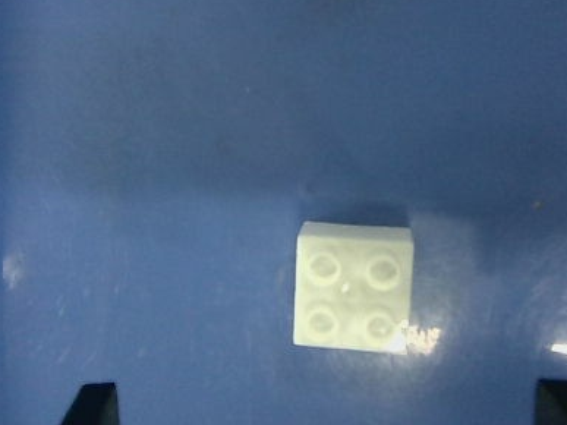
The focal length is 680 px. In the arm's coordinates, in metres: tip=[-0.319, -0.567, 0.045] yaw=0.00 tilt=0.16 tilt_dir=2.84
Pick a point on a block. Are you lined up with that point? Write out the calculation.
Block: at (352, 268)
Where the gripper would land: (339, 338)
Error right in the image: about 0.004 m
Error up in the image: about 0.021 m
Image right, in the arm's axes = (cos(yaw), sin(yaw)) = (cos(0.00), sin(0.00)) = (1.000, 0.000)
Image up, in the arm's axes = (-sin(yaw), cos(yaw)) = (0.000, 1.000)
Move = error right * image right + error up * image up = 0.004 * (1.000, 0.000) + 0.021 * (0.000, 1.000) = (0.004, 0.021) m
New position = tip + move = (-0.319, -0.567) + (0.004, 0.021) = (-0.315, -0.546) m
Distance to move = sqrt(0.004^2 + 0.021^2) = 0.021 m
Lined up (within 0.02 m)? 0.021 >= 0.02, so no
